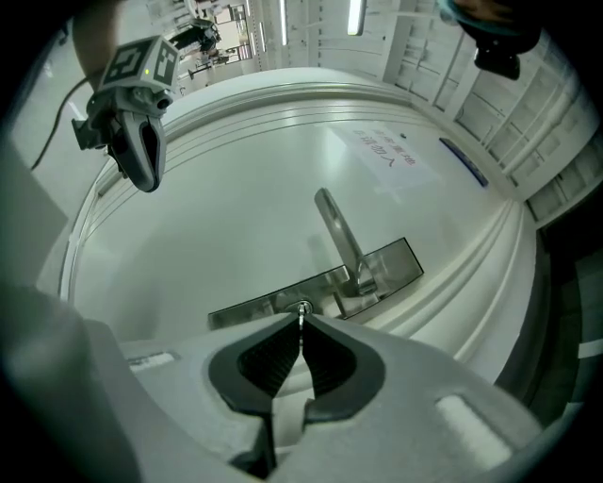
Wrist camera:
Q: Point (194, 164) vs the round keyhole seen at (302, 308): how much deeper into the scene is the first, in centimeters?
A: Point (194, 164) is farther by 14.9 cm.
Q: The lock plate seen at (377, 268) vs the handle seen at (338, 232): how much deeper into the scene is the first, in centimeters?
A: The lock plate seen at (377, 268) is farther by 4.0 cm.
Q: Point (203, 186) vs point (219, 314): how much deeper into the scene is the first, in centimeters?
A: Point (203, 186) is farther by 10.6 cm.
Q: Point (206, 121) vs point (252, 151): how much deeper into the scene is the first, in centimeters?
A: Point (206, 121) is farther by 11.5 cm.
